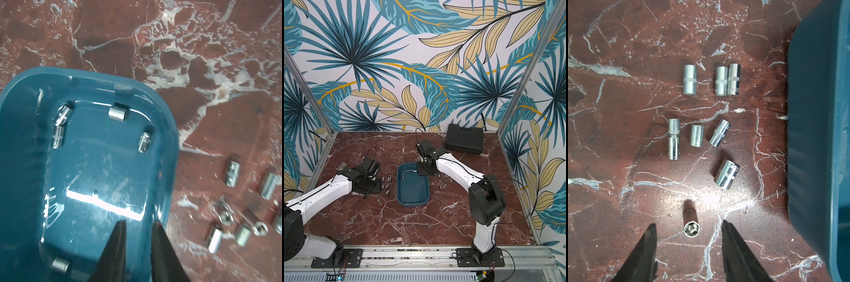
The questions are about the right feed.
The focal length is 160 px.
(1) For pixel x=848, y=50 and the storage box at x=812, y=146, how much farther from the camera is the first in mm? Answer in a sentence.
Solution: The range offset of pixel x=848, y=50 beyond the storage box at x=812, y=146 is 44 millimeters.
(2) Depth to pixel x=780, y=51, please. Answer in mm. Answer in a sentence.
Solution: In this image, the depth of pixel x=780, y=51 is roughly 166 millimeters.
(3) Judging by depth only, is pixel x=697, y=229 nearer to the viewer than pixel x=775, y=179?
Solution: yes
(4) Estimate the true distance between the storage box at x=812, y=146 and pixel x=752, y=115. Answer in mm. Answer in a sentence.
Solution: In the real scene, the storage box at x=812, y=146 and pixel x=752, y=115 are separated by 58 millimeters, point to point.
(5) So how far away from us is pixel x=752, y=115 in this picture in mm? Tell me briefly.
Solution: Pixel x=752, y=115 lies at roughly 169 millimeters from the camera.
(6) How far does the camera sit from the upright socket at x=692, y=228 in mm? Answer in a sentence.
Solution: The distance from the camera to the upright socket at x=692, y=228 is 152 millimeters.
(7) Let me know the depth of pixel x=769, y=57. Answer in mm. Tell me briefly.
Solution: Pixel x=769, y=57 appears at a camera distance of 165 millimeters.
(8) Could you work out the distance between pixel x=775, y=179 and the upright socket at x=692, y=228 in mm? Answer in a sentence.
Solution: The upright socket at x=692, y=228 lies at a distance from pixel x=775, y=179 of about 102 millimeters.
